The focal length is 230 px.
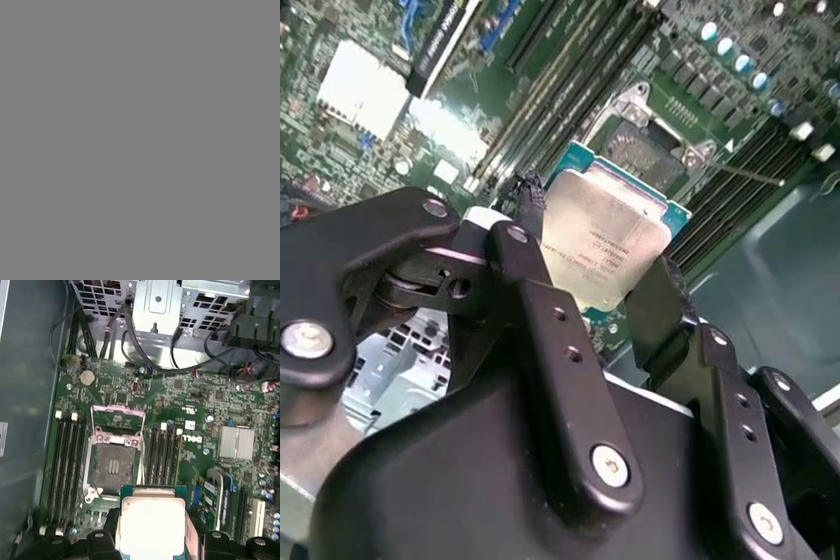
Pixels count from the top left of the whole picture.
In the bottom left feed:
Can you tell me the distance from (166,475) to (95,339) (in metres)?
0.218

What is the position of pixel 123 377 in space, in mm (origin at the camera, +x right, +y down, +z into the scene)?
(-23, -58, 317)

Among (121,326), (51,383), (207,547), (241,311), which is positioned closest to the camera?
(207,547)

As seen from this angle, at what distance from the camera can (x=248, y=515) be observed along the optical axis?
0.305 metres

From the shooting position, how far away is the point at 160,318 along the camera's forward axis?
0.238 meters

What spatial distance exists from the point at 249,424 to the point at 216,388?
0.218 ft

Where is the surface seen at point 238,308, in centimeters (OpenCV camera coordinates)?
(11.2, -12.7, 26.1)

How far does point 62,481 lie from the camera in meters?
0.303

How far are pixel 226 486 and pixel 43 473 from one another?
0.230 metres

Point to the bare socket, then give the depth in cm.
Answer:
(113, 465), 30.7 cm

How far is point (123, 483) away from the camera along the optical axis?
0.305m

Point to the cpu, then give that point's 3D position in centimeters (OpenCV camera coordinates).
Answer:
(149, 522), at (0.6, 6.7, 15.0)

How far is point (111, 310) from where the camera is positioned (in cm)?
30.9

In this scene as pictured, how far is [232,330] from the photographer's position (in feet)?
0.820

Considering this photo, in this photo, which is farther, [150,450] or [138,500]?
[150,450]

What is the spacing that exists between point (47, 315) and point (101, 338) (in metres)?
0.089

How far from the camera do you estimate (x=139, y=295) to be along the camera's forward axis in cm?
23.9

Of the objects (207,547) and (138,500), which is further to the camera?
(138,500)

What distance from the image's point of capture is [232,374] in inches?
12.50
